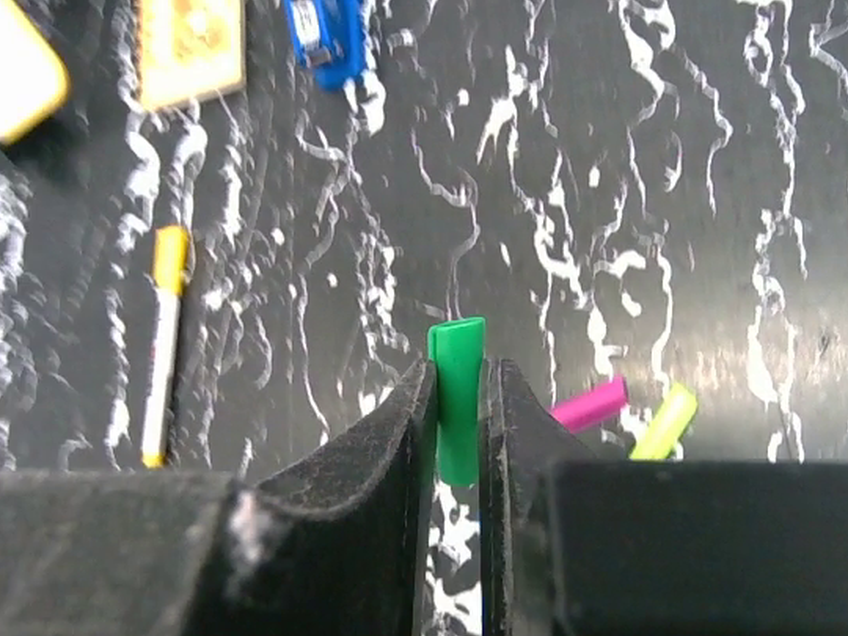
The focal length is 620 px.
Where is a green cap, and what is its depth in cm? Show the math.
Position in the image: (457, 354)
Edges: (456, 321), (456, 486)
Apparent size = 486 - 321 = 165 px
Real size ≈ 4.1 cm
Depth = focal length * real size / apparent size = 620 * 4.1 / 165 = 15.4 cm
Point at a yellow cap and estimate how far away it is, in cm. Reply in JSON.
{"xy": [665, 421], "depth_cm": 27.1}
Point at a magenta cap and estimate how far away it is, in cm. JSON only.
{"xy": [589, 404], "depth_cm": 28.2}
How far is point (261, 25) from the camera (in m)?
0.402
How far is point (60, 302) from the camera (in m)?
0.413
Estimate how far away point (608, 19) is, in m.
0.325
